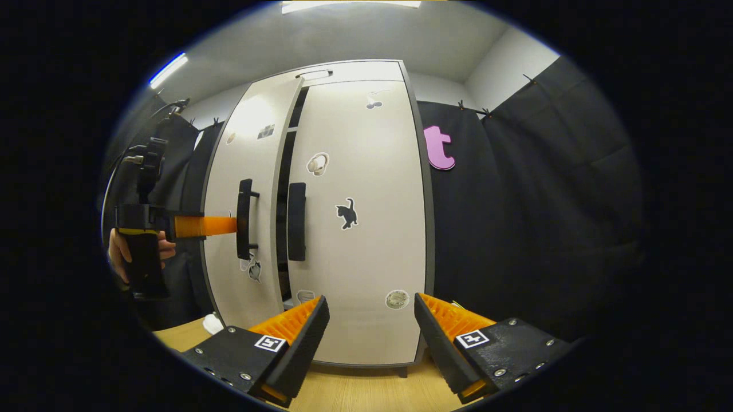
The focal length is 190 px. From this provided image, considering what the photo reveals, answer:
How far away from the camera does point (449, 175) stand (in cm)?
76.4

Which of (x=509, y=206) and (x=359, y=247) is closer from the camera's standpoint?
(x=359, y=247)

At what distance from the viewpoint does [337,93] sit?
358 millimetres

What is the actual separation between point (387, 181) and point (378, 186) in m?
0.019

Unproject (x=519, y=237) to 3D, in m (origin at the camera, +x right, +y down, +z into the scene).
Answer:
(0.676, 0.134, 0.591)

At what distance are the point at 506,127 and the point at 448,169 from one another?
1.529ft

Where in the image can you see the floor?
[366,389]

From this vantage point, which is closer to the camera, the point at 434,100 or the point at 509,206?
the point at 509,206

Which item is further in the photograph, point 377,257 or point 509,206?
point 509,206

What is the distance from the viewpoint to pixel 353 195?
0.312 m

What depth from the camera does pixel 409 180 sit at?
312 mm

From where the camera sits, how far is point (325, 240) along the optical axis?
300 millimetres

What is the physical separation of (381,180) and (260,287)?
298 millimetres

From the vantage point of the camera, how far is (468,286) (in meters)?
0.651

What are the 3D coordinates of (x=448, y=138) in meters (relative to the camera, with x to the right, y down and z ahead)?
(0.411, -0.417, 0.797)

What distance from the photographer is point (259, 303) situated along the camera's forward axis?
9.39 inches

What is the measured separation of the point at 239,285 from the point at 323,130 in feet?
1.272

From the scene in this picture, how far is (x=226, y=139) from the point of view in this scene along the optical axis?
31.8 cm
